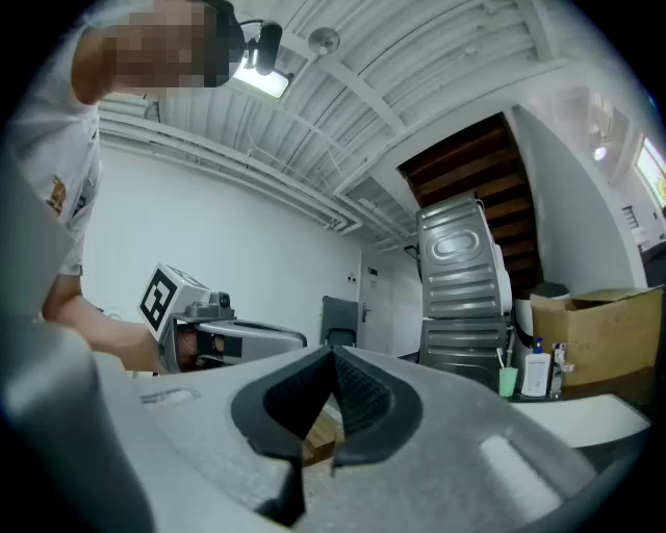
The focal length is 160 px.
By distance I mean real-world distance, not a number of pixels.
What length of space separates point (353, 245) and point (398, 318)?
76.77 inches

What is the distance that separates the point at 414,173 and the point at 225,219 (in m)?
2.285

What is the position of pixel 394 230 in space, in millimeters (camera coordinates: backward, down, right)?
(-2580, -602, 1058)

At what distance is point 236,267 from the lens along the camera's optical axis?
1.611 meters

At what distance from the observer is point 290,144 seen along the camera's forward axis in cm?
155.5

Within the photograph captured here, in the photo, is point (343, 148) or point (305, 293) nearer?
point (343, 148)

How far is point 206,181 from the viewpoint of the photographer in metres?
1.525

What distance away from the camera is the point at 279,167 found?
1857 millimetres

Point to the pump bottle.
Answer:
[537,373]

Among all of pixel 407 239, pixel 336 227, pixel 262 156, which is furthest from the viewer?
pixel 407 239

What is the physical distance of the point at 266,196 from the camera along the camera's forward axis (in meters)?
1.992

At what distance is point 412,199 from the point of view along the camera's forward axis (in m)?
1.868

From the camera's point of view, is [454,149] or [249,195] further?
[249,195]

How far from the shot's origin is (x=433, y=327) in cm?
85.9

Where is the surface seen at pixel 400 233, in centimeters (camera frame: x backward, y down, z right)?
(-265.0, -56.5, 118.4)

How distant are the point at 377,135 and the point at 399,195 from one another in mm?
776

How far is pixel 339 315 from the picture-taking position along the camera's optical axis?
2.078m

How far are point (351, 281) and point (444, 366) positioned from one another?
197.2cm
